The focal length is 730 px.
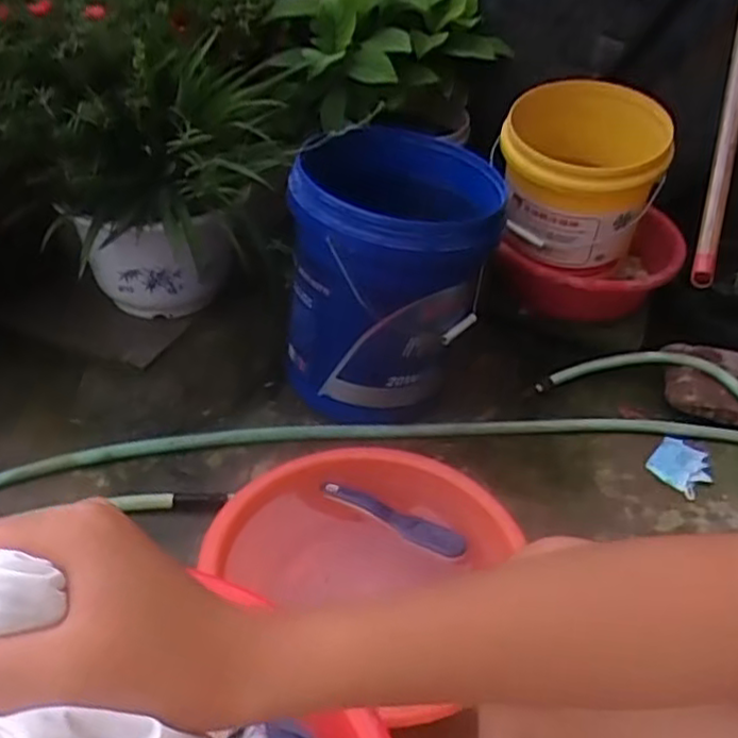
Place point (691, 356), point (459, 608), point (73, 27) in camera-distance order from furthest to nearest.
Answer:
point (691, 356), point (73, 27), point (459, 608)

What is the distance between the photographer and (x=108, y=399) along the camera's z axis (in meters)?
1.100

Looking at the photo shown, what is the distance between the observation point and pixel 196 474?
1.044 meters

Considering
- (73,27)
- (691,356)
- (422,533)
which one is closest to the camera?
(422,533)

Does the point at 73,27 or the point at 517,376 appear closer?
the point at 73,27

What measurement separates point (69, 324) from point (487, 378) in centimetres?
68.9

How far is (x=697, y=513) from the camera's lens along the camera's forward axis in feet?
3.404

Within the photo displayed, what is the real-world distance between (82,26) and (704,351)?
1.094m

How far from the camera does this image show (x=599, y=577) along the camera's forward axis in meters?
0.292

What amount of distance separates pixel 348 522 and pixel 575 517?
0.339 metres

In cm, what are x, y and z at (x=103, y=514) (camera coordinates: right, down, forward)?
(-8.2, 4.5, 22.4)

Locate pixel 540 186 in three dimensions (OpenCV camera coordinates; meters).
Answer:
(0.265, -0.281, 1.117)

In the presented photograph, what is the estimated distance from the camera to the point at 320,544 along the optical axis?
89.9 cm

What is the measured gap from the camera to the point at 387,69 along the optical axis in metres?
1.191

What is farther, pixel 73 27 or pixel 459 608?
pixel 73 27

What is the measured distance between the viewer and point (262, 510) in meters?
0.905

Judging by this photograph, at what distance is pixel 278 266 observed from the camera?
1152mm

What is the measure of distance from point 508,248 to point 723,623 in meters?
0.962

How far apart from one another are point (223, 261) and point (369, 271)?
12.87 inches

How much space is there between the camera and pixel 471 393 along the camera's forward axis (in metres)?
1.144

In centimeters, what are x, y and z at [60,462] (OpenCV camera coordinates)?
(-42.9, 12.9, 100.7)

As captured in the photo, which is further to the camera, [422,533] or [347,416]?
[347,416]

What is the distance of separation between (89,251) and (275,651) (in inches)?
40.72
